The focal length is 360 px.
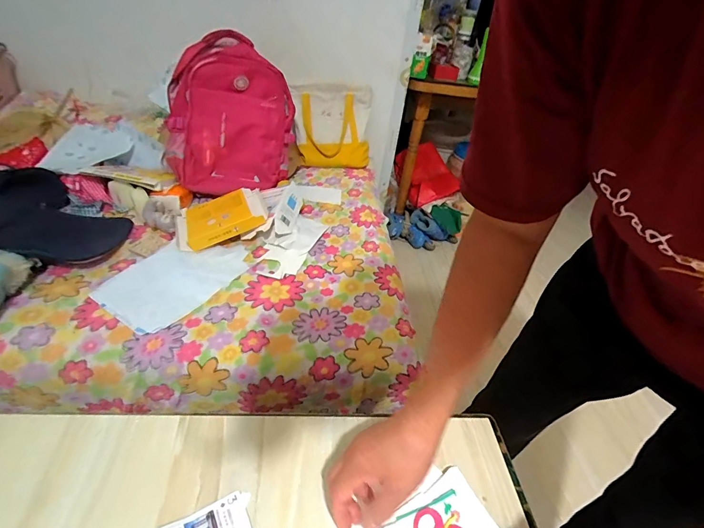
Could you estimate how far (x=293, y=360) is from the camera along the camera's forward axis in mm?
742

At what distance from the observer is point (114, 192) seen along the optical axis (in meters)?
1.007

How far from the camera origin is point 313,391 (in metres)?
0.754

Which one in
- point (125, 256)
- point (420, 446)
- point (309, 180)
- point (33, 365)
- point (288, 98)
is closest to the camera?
point (420, 446)

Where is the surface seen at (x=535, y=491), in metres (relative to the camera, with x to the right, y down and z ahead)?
(0.513, 0.637, 1.001)

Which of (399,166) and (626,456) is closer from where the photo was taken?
(626,456)

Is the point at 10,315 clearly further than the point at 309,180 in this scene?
No

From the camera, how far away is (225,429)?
0.436 metres

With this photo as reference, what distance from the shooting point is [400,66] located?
138.8 centimetres

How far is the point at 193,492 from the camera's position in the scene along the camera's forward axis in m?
0.390

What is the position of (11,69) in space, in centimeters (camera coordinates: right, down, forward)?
(-117.4, -67.1, 123.4)

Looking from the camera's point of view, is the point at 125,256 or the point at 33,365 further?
the point at 125,256

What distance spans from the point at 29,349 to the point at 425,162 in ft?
5.588

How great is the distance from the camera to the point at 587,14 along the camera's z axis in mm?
175

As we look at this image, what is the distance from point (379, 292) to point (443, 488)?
0.535m

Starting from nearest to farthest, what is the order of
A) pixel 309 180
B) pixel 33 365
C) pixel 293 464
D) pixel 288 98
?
pixel 293 464 → pixel 33 365 → pixel 288 98 → pixel 309 180

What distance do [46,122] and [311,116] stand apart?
87.3cm

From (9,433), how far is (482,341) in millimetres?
526

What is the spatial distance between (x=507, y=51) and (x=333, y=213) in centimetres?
97.2

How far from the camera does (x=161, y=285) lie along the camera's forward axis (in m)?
0.805

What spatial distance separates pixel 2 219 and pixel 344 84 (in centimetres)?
114.0

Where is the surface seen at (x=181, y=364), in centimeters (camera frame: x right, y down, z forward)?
(-34.3, 20.1, 71.8)

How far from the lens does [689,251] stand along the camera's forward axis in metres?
0.203
